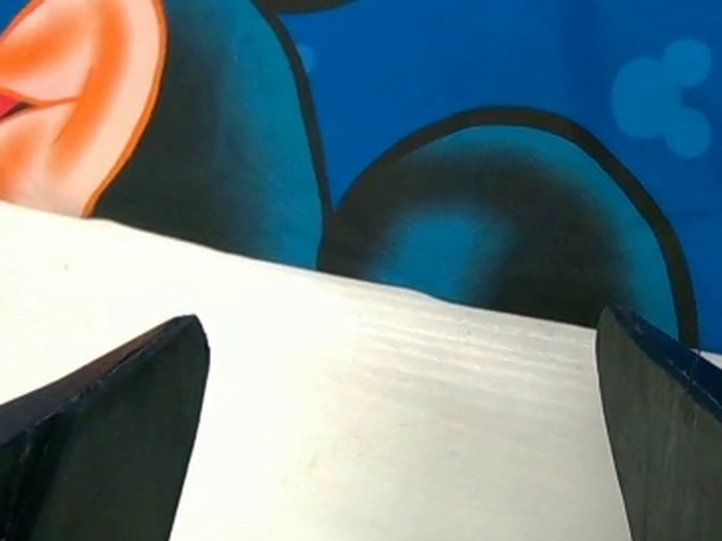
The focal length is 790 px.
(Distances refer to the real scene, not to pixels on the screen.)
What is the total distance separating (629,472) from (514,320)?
0.144 meters

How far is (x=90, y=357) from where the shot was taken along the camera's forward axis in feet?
1.273

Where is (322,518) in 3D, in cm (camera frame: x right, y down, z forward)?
(-1.4, 9.6, 31.2)

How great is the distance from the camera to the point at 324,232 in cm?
31.0

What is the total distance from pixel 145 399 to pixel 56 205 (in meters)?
0.307

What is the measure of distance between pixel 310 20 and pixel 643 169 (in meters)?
0.150

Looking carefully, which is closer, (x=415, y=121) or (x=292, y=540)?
(x=415, y=121)

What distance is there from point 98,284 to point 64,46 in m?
0.122

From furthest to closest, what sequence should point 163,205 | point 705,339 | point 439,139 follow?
point 163,205
point 439,139
point 705,339

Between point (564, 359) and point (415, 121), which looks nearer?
point (564, 359)

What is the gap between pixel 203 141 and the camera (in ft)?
1.127

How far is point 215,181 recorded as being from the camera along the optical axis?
1.116 ft

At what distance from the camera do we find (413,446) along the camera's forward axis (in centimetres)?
29.0

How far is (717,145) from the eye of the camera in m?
0.224

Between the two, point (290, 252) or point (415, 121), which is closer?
point (415, 121)

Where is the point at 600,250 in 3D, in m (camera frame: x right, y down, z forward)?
(0.078, -0.007, 0.249)

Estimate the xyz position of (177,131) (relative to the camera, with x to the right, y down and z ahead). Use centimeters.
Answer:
(-8.0, -6.2, 35.1)

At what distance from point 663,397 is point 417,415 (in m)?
0.188

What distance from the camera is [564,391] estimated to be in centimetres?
25.7

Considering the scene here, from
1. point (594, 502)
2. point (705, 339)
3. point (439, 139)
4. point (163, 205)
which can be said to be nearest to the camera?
point (705, 339)

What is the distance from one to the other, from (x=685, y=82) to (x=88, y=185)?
0.273m

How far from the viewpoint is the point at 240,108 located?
333mm

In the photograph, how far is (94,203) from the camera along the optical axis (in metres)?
0.378
